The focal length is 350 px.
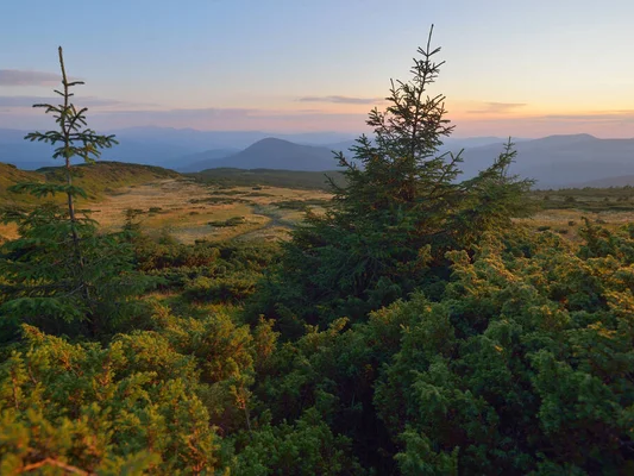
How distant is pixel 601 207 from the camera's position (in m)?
34.2

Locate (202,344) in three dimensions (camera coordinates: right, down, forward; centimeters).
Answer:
(-218, 202, 661)

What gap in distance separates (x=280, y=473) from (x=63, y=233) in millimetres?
7025

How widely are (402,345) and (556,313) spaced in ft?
6.58

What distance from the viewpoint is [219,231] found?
1443 inches

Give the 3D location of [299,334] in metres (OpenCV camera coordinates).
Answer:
(-0.50, 2.67, 9.65)

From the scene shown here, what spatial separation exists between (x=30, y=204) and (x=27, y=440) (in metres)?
59.2

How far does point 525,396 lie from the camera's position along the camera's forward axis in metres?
3.89

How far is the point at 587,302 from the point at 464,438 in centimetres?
286

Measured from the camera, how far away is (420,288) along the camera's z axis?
8910 millimetres

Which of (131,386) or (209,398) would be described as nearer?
(131,386)

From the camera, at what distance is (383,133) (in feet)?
38.2

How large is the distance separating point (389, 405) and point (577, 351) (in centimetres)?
236

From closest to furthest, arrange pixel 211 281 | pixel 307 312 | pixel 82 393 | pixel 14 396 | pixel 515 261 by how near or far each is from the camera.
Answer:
pixel 14 396
pixel 82 393
pixel 515 261
pixel 307 312
pixel 211 281

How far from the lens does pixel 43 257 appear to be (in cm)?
787

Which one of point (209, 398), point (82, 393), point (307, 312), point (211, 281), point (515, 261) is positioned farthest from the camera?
point (211, 281)

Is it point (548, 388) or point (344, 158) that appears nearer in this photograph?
point (548, 388)

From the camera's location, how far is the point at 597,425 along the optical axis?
306cm

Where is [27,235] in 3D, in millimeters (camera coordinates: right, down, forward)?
(-6130, -64, 7246)

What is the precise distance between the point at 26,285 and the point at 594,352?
409 inches

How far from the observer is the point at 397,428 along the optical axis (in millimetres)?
4663

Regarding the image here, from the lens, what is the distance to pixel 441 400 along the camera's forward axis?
3.71 m
